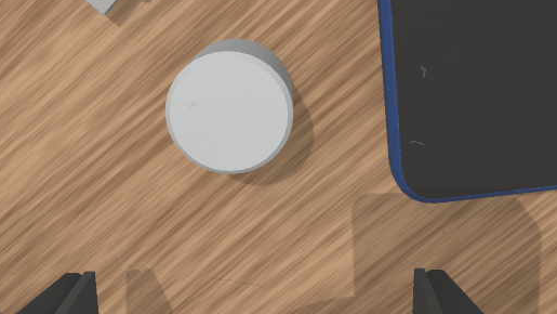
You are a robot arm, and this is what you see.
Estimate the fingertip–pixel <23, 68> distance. Approx. 0.076m.
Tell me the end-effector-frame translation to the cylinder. 0.005m left, 0.041m up, 0.002m forward.
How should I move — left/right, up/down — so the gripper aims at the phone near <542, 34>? 0.066m right, 0.054m up.
